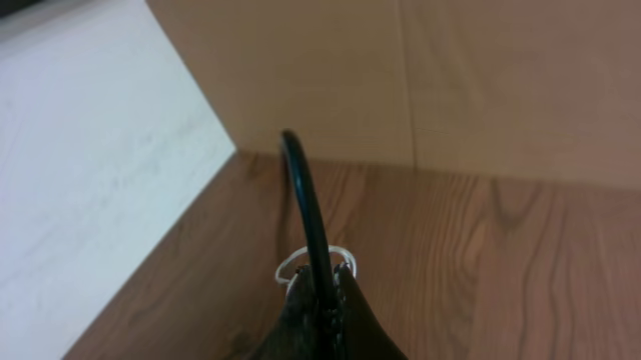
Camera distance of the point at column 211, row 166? 0.692 meters.
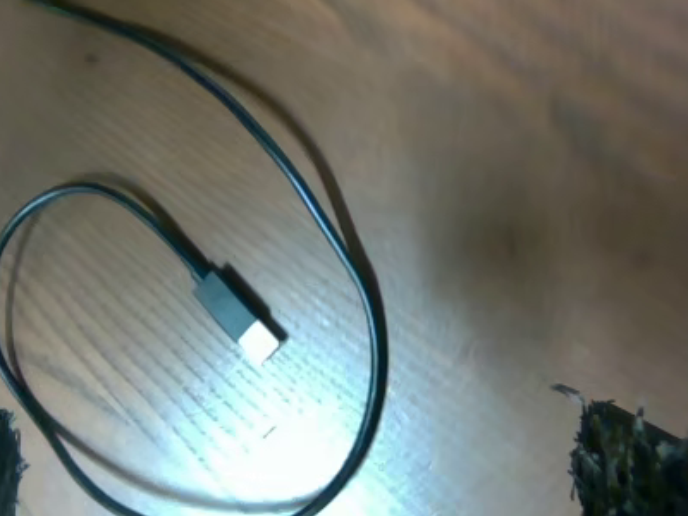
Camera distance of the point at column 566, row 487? 0.183 meters.
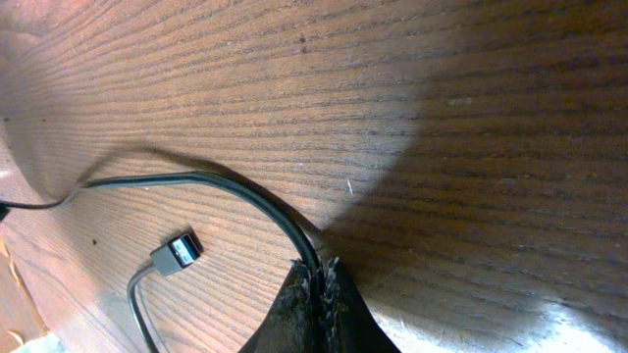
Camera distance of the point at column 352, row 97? 0.074 meters.
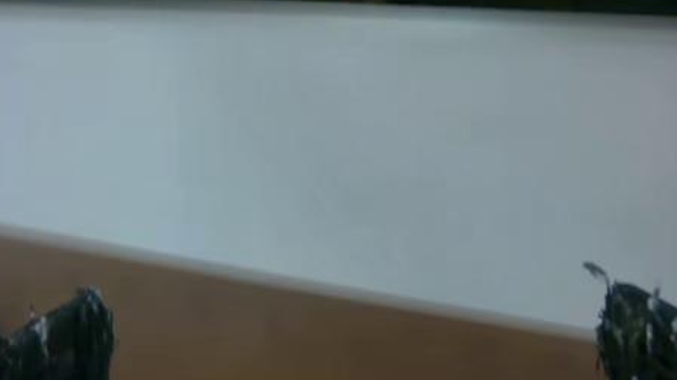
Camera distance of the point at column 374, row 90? 0.609 meters.
